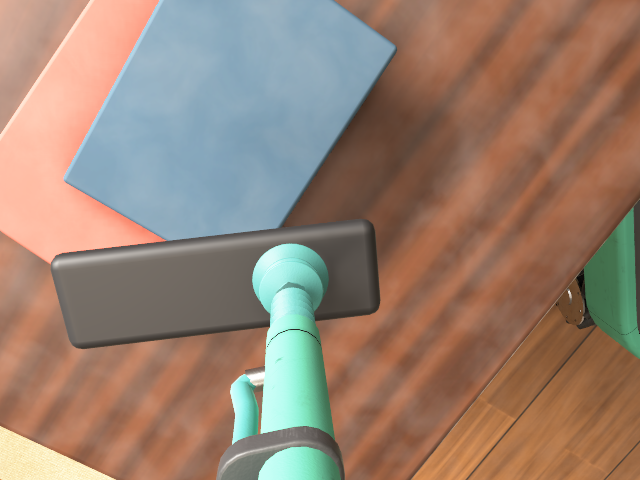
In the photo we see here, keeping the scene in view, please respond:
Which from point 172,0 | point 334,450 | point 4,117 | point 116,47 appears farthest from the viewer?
point 4,117

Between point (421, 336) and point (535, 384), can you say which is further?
point (535, 384)

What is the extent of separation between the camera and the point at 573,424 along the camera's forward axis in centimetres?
117.1

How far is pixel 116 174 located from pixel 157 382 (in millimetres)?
222

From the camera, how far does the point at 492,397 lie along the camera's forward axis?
1139 mm

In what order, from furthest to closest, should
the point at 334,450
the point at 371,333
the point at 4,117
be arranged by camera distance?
the point at 371,333, the point at 4,117, the point at 334,450

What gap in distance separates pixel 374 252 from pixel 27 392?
43.9 cm

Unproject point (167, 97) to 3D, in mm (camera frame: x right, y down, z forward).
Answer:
(-111, -104, 388)

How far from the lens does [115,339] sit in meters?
0.233

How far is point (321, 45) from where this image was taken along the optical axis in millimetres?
384

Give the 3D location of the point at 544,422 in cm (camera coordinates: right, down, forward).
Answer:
(49.1, 39.9, 116.5)

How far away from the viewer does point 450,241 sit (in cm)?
49.7

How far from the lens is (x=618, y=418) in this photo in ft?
3.853

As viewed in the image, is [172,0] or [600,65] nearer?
[172,0]

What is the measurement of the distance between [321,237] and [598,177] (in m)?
0.370

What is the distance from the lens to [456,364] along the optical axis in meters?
0.534

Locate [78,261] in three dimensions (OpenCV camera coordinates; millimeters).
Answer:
(-101, 9, 223)

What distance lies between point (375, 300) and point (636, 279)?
712 mm

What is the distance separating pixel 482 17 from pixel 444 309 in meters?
0.263

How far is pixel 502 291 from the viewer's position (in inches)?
20.25

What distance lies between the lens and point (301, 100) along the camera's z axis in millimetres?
394

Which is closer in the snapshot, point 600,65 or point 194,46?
point 194,46

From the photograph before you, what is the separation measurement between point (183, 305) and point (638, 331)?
31.91 inches
